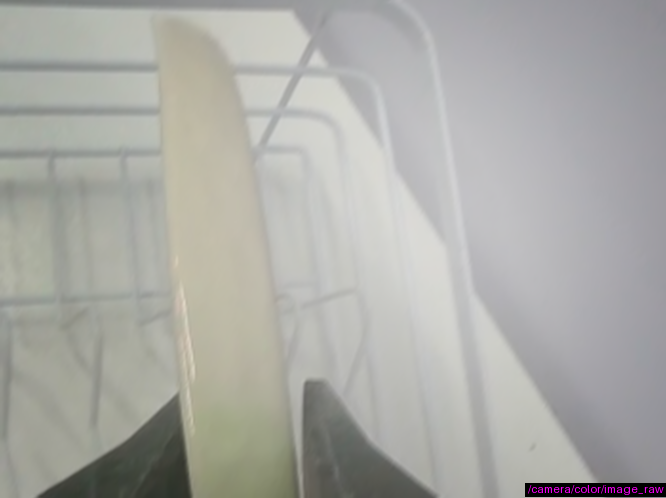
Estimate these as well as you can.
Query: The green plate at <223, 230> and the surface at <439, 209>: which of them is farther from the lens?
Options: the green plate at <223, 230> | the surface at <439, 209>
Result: the surface at <439, 209>
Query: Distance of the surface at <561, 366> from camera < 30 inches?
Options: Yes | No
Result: Yes
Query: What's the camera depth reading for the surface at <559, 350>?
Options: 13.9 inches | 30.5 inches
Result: 13.9 inches
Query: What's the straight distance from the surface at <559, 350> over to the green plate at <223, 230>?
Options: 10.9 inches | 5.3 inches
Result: 10.9 inches
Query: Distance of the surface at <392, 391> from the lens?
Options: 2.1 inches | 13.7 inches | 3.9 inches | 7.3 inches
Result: 13.7 inches
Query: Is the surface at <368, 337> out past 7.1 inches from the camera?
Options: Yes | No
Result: Yes
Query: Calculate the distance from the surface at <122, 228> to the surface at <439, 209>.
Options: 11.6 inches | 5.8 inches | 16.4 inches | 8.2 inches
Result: 5.8 inches
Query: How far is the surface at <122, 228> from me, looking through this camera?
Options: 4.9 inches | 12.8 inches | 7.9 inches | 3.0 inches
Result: 12.8 inches
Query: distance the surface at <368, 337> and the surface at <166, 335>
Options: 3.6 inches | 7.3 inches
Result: 3.6 inches
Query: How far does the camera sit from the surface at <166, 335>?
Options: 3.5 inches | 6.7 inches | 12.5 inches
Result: 12.5 inches
